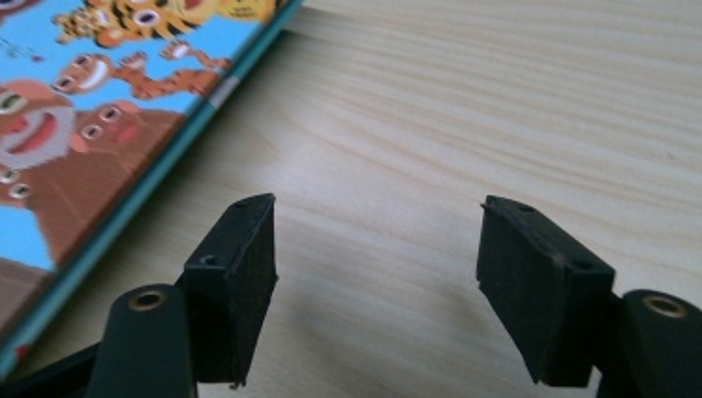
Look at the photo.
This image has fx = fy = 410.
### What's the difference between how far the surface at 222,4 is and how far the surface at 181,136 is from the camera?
roughly 0.9 inches

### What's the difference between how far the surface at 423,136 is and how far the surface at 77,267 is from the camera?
roughly 2.0 inches

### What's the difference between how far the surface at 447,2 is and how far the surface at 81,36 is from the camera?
roughly 2.2 inches

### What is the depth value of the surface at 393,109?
roughly 6.0 inches

